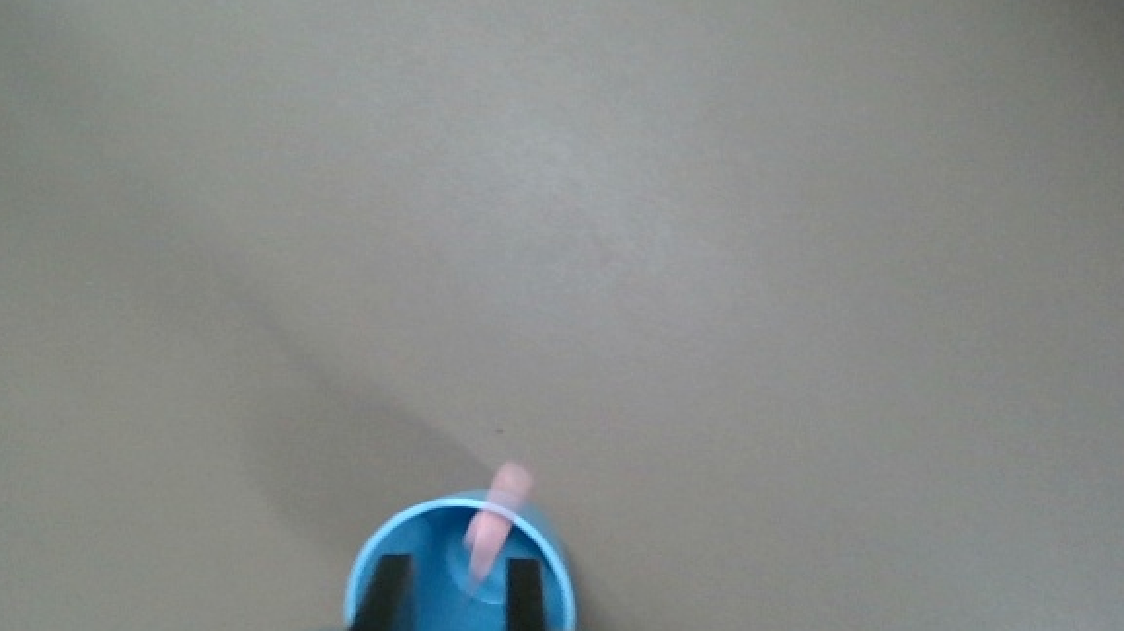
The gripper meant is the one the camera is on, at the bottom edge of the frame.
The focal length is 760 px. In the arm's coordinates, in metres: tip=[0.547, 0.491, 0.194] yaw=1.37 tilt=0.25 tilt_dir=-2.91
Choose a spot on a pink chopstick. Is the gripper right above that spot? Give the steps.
Pink chopstick: pixel (497, 522)
Where the gripper would land: (515, 524)
Error right in the picture ≈ -0.008 m
Error up in the picture ≈ -0.001 m
Picture right, in the arm's axes = (cos(yaw), sin(yaw)) = (cos(1.37), sin(1.37)) = (0.199, 0.980)
Picture up, in the arm's axes = (-sin(yaw), cos(yaw)) = (-0.980, 0.199)
Move = error right * picture right + error up * picture up = -0.008 * (0.199, 0.980) + (-0.001) * (-0.980, 0.199) = (-0.001, -0.008) m
Goal = tip + move = (0.547, 0.491) + (-0.001, -0.008) = (0.546, 0.483) m
Distance to move = sqrt((-0.001)^2 + (-0.008)^2) = 0.008 m
Lined up (within 0.02 m)? 0.008 < 0.02, so yes
